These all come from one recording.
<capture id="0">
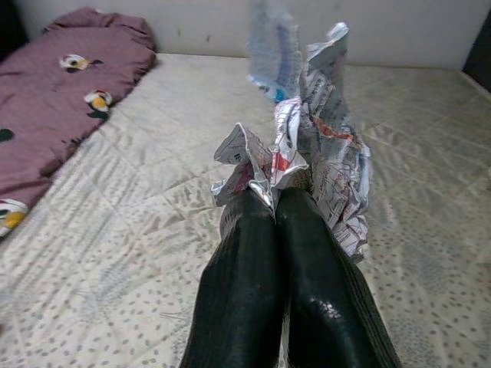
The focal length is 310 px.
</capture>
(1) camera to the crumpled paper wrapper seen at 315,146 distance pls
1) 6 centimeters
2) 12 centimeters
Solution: 2
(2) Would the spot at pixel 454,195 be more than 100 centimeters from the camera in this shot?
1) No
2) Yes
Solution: 1
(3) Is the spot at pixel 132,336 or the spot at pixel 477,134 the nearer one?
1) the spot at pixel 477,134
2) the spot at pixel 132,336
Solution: 2
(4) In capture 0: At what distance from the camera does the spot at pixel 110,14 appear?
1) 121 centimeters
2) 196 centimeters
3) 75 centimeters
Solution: 1
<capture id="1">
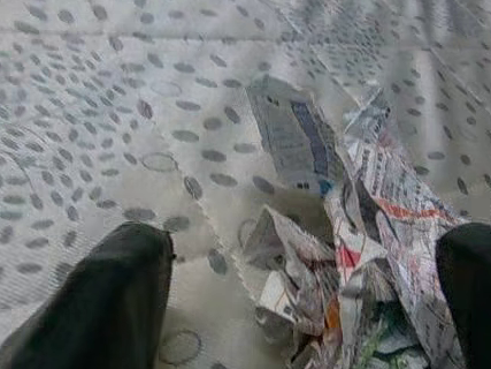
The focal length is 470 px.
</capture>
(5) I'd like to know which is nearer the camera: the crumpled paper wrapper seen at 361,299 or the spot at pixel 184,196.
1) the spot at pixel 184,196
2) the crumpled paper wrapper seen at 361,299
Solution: 2
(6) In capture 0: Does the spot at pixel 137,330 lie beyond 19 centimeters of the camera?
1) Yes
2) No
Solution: 1
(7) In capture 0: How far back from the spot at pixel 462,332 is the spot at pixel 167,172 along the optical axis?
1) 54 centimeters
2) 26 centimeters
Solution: 2
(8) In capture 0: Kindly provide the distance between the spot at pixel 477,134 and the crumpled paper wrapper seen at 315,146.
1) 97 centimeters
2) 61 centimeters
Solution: 1
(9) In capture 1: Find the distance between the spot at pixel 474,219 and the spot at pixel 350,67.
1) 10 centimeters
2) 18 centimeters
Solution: 1
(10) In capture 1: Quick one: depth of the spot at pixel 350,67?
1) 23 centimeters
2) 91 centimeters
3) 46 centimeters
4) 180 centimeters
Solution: 1
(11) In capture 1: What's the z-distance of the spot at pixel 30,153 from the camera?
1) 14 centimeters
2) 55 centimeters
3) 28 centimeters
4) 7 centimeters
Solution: 1
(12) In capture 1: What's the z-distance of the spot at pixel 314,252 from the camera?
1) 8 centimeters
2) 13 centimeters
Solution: 2
